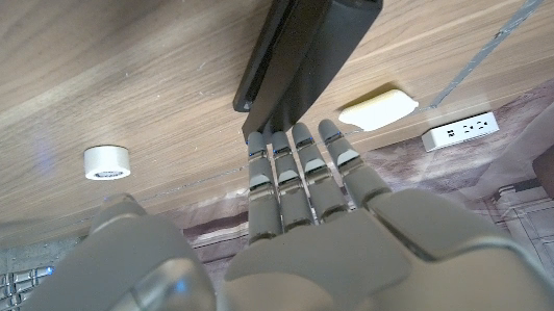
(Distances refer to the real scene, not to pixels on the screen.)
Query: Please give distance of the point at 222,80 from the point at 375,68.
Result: approximately 15cm
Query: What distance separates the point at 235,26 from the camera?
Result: approximately 15cm
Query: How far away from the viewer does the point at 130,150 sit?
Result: approximately 28cm
